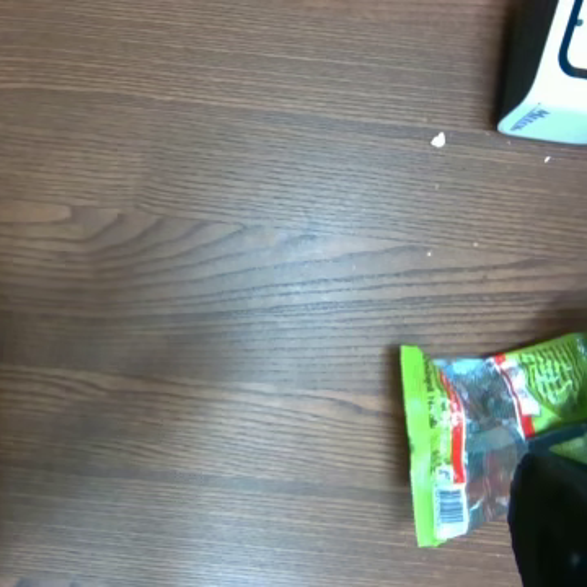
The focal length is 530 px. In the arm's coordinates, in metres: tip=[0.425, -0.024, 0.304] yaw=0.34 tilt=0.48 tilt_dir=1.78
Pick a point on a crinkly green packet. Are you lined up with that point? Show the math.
Crinkly green packet: pixel (480, 401)
Going straight down, the gripper lands at: (196, 346)
Offset right in the image: about 0.212 m
Offset up in the image: about -0.038 m
Image right, in the arm's axes = (cos(yaw), sin(yaw)) = (cos(0.34), sin(0.34)) = (0.943, 0.333)
Image up, in the arm's axes = (-sin(yaw), cos(yaw)) = (-0.333, 0.943)
Move = offset right * image right + offset up * image up = 0.212 * (0.943, 0.333) + (-0.038) * (-0.333, 0.943) = (0.213, 0.035) m
Goal = tip + move = (0.425, -0.024) + (0.213, 0.035) = (0.638, 0.011) m
Distance to move = sqrt(0.213^2 + 0.035^2) = 0.216 m
Lined up (within 0.02 m)? 0.216 >= 0.02, so no
